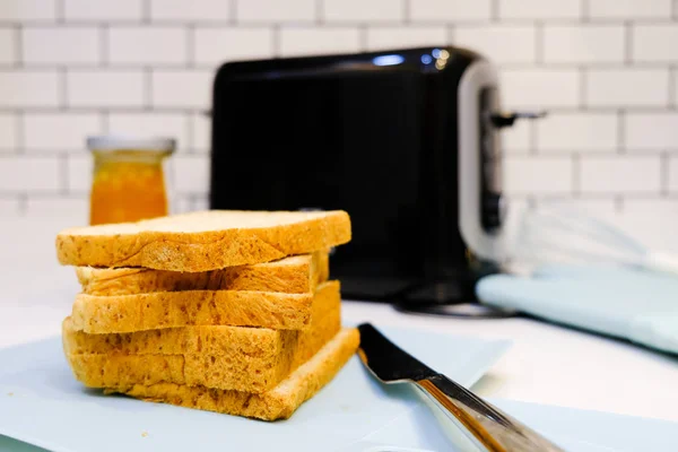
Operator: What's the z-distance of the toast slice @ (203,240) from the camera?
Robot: Approx. 48.7 cm.
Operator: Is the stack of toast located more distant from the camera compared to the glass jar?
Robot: No.
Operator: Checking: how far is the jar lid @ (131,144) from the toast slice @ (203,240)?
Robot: Approx. 21.3 cm.
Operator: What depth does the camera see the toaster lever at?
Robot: Approx. 70.9 cm.
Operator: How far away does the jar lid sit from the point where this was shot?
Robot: Approx. 67.4 cm.
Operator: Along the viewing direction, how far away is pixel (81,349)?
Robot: Approx. 49.3 cm.
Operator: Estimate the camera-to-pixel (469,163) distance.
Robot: Approx. 68.3 cm.
